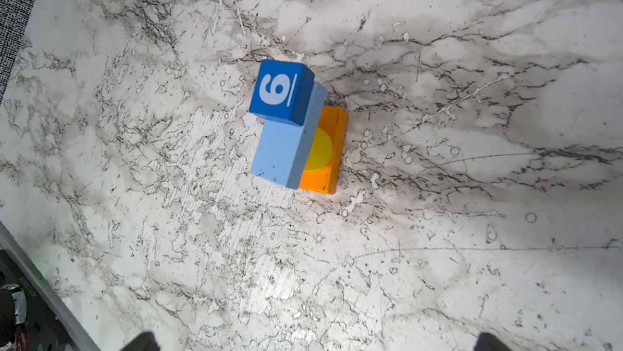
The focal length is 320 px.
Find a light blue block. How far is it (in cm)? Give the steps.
Position in the image: (284, 148)
Edge pixels: (264, 123), (313, 138)
Span in the image = √((313 − 264)² + (138 − 123)²) = 51 px
Real span ≈ 3.1 cm
Depth = focal length × real span ÷ span in the image = 320 × 3.1 ÷ 51 = 19.5 cm
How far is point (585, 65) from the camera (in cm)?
17.8
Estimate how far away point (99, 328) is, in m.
0.33
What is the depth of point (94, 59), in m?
0.40
